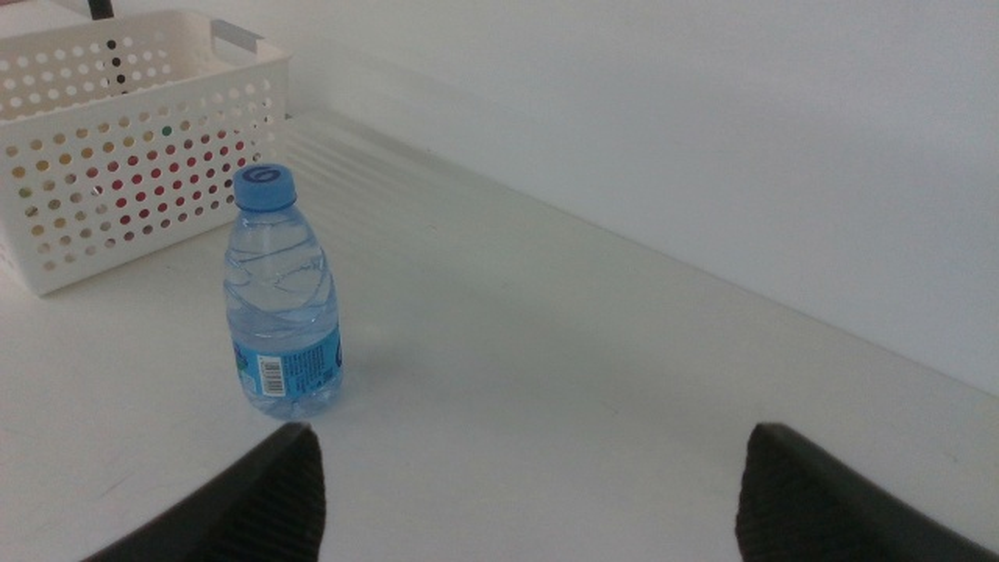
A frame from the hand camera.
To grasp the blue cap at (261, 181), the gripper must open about 3 centimetres.
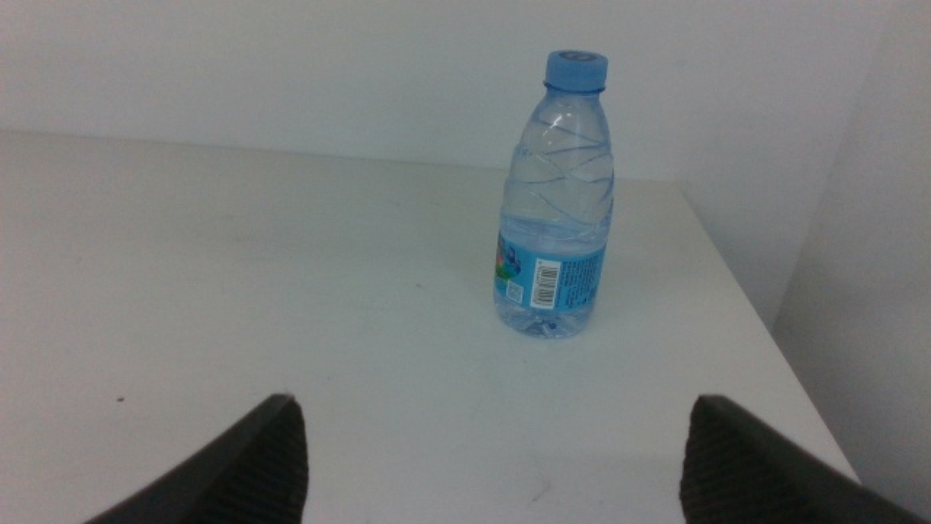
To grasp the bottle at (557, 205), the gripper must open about 6 centimetres.
